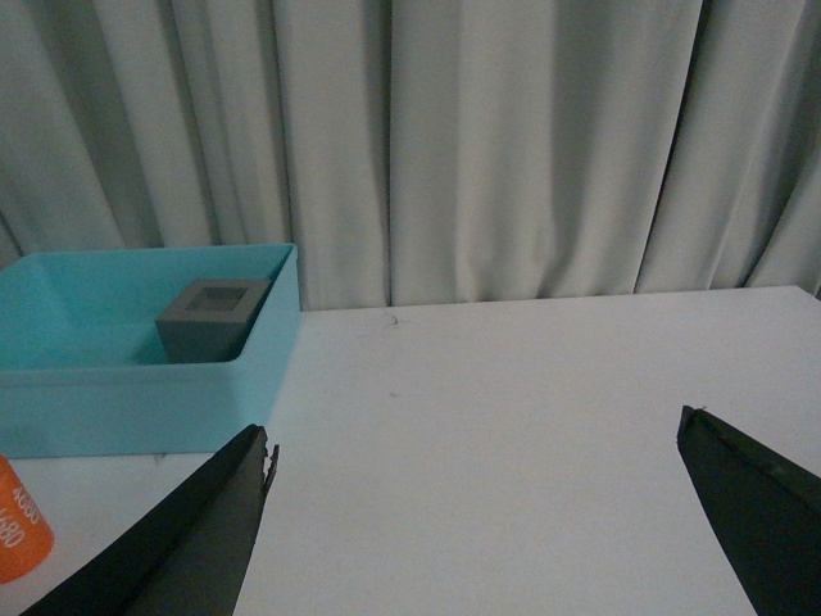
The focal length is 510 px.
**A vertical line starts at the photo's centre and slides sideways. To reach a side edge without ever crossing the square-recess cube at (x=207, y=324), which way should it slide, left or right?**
Right.

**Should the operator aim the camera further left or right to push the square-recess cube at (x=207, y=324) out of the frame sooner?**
Right.

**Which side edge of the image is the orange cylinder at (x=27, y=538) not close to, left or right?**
Right.

